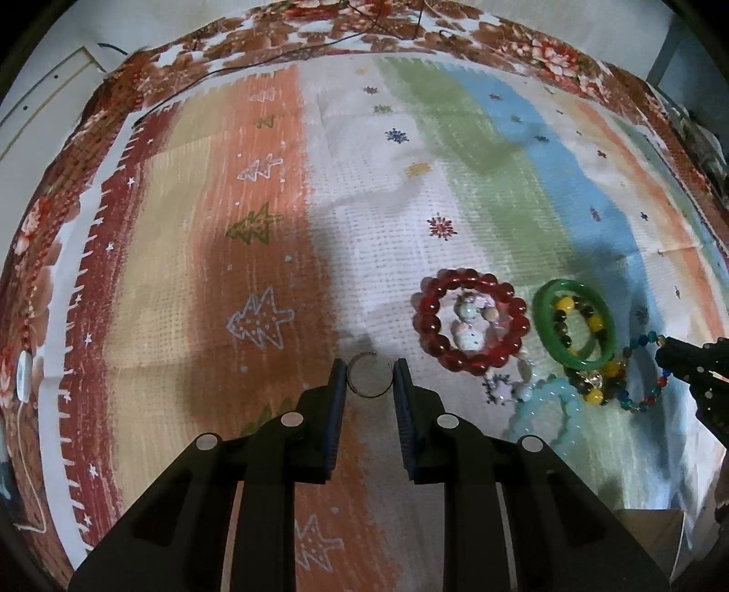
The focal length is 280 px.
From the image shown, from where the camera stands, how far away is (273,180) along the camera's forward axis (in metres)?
0.203

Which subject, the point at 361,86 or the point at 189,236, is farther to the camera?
the point at 361,86

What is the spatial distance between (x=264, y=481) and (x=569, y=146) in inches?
17.74

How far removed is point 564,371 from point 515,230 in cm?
11.7

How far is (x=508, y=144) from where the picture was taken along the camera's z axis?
0.248 metres

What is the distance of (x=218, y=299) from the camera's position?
0.162m

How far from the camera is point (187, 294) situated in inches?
6.41

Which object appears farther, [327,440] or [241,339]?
[241,339]

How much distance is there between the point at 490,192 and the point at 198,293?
9.54 inches

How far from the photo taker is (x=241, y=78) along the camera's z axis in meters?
0.291

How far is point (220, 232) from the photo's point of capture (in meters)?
0.182

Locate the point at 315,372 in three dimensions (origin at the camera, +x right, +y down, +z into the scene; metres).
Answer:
(-0.029, 0.039, 0.150)

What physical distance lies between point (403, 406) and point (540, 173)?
27.8 cm

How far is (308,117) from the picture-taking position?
24.3cm

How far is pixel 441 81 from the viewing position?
30.0cm

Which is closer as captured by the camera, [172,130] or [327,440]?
[327,440]

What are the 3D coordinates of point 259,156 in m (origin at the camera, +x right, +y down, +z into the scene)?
(-0.099, -0.131, 0.215)

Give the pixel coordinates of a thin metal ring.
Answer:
(368, 379)
